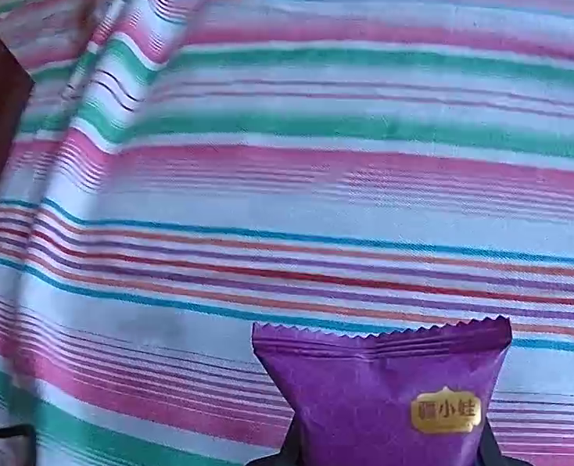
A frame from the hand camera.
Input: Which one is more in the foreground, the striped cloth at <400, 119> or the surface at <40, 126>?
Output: the striped cloth at <400, 119>
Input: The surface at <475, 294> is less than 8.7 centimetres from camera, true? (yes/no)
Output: no
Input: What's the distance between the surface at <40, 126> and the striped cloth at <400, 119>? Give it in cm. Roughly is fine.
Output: 20 centimetres
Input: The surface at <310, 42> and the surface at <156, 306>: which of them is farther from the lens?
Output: the surface at <310, 42>
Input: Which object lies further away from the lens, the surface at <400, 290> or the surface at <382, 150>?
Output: the surface at <382, 150>
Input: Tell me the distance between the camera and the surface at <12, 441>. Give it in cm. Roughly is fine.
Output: 15 centimetres
